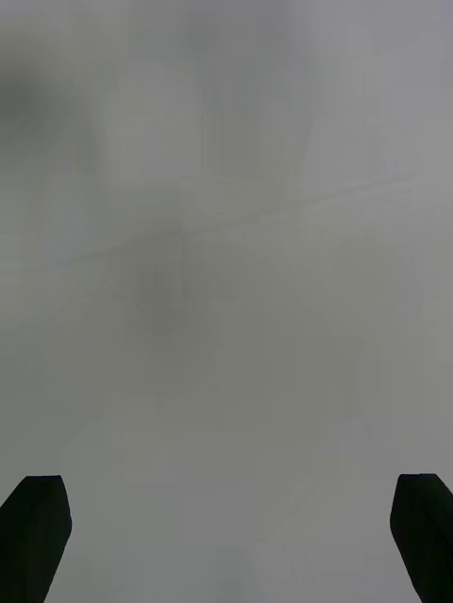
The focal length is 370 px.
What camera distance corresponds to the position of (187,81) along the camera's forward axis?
1.332 ft

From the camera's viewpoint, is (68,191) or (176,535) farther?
(68,191)

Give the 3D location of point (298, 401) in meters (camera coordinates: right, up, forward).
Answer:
(0.060, -0.077, 0.289)

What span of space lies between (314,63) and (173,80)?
0.153 m

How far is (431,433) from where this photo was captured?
0.868ft

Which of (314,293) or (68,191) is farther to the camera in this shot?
(68,191)

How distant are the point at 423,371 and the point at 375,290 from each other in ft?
0.235

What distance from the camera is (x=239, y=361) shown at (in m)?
0.307

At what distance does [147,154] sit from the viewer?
38.7cm

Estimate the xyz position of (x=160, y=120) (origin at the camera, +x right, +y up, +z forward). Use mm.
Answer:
(-65, 197, 397)

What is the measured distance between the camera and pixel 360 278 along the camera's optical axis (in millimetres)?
306

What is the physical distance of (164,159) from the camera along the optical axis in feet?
1.251

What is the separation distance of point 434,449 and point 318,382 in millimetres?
92

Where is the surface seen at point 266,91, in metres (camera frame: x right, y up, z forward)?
(0.046, 0.218, 0.380)

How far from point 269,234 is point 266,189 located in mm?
46

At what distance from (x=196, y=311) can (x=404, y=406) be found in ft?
0.591

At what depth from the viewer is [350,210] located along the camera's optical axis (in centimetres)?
32.5

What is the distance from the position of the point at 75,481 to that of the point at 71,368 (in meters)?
0.095

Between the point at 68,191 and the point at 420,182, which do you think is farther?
the point at 68,191

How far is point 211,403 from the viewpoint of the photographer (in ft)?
0.989

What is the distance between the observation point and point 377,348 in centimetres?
28.9
